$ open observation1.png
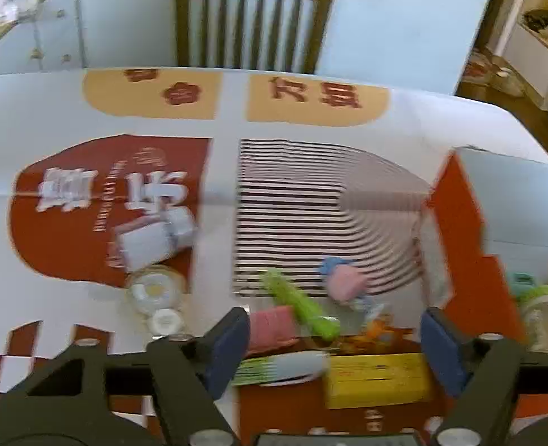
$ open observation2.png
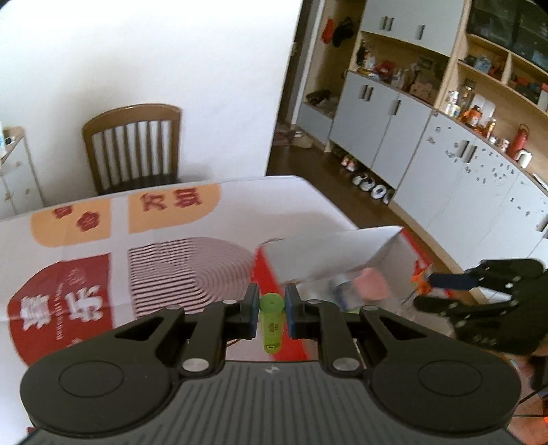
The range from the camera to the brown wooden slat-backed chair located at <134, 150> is 103.6 cm.
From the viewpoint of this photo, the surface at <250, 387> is 5.0 cm away.
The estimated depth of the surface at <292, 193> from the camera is 63.6 cm.
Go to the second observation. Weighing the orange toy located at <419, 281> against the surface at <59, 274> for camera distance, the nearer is the orange toy located at <419, 281>.
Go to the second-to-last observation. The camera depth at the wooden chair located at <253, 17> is 115.6 cm.
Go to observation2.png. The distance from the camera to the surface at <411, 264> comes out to 40.6 cm.
